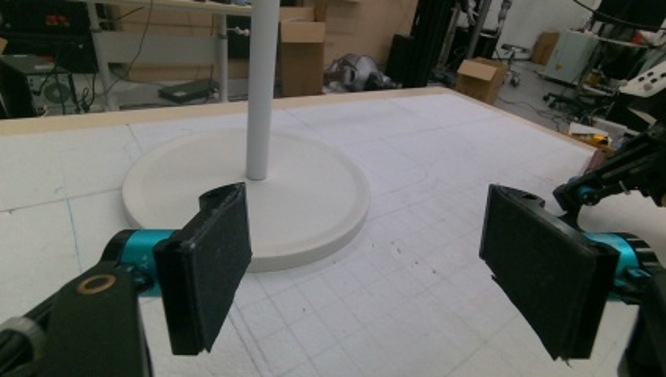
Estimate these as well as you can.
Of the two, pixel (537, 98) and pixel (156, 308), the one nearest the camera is pixel (156, 308).
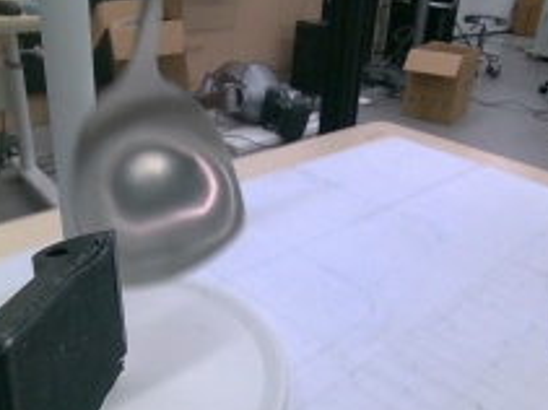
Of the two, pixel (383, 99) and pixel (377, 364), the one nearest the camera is pixel (377, 364).
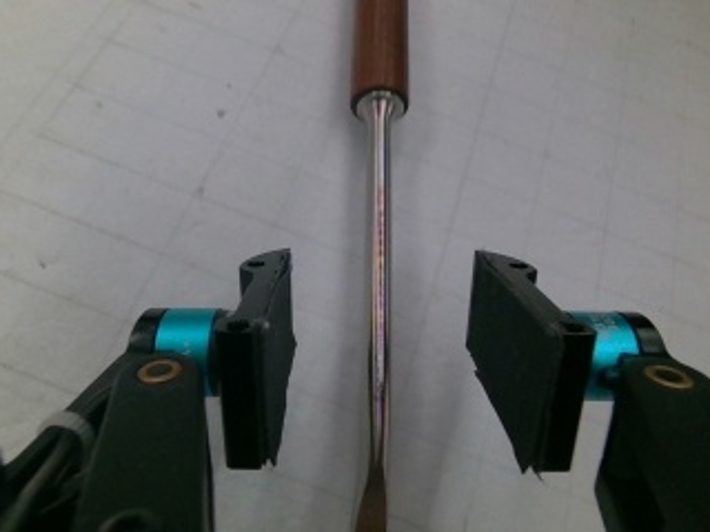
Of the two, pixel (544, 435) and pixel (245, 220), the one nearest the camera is pixel (544, 435).
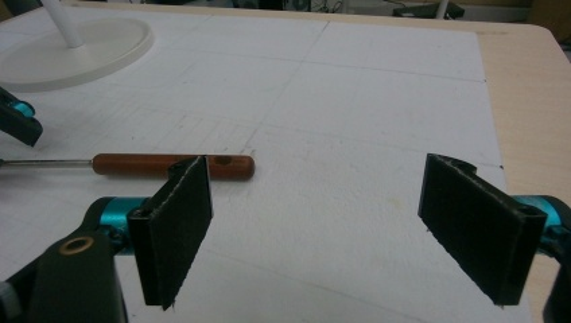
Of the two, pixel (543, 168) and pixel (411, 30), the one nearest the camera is pixel (543, 168).
